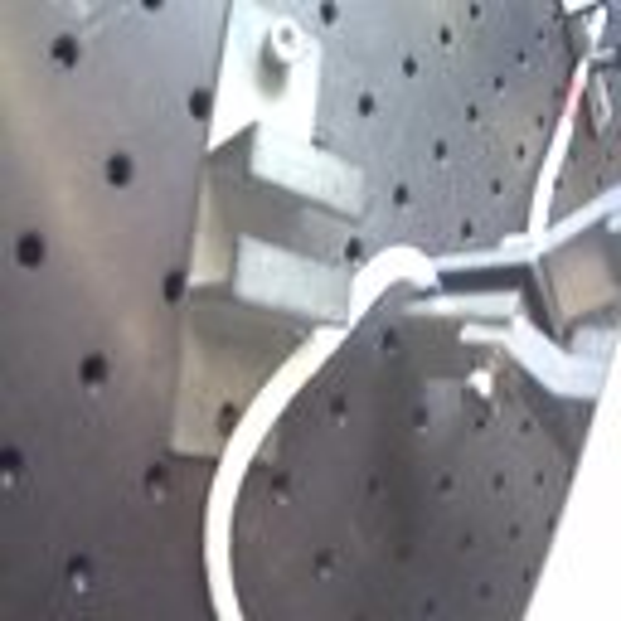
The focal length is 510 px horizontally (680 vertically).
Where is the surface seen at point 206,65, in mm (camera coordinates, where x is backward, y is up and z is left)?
(-119, 46, 27)

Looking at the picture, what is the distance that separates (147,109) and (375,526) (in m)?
0.11

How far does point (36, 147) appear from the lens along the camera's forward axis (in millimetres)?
96

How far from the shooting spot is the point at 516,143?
19.8cm

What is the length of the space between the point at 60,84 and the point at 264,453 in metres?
0.08

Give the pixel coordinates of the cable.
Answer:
[288, 400]

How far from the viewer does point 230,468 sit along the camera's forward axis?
0.12 m

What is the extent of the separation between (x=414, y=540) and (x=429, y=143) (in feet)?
0.33

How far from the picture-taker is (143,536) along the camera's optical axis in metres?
0.11

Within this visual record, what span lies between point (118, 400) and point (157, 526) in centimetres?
2.5

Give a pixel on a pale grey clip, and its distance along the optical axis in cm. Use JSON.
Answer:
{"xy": [264, 206], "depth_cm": 12.6}

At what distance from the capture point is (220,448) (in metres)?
0.12

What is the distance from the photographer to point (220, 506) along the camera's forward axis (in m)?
0.12

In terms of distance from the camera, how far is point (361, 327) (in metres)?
0.15

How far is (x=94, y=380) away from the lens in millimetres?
114

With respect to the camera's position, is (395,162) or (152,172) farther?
(395,162)

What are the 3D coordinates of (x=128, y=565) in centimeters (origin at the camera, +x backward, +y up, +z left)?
(-10.8, -4.4, 4.4)

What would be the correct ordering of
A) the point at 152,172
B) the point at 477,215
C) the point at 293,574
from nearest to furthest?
the point at 152,172 → the point at 293,574 → the point at 477,215

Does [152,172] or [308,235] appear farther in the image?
[308,235]
